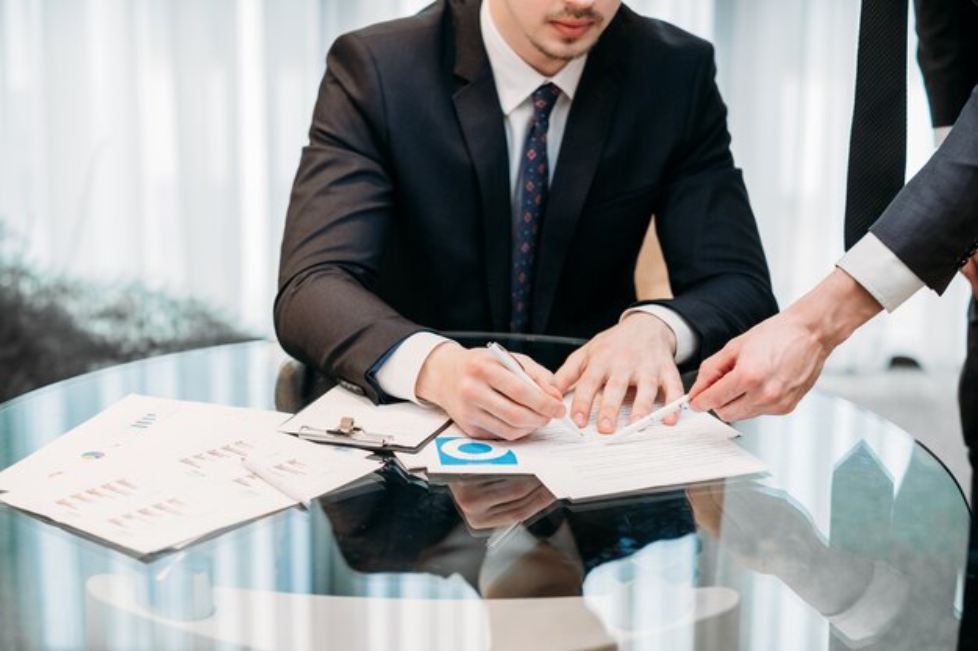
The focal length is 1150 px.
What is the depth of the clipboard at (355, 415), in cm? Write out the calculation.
Endpoints: (280, 429), (449, 419)
True size: about 21.6 cm
Size in pixels = sqrt((449 - 280)^2 + (429 - 419)^2) = 169 px
Distance = focal length * true size / size in pixels = 1150 * 21.6 / 169 = 147.0 cm
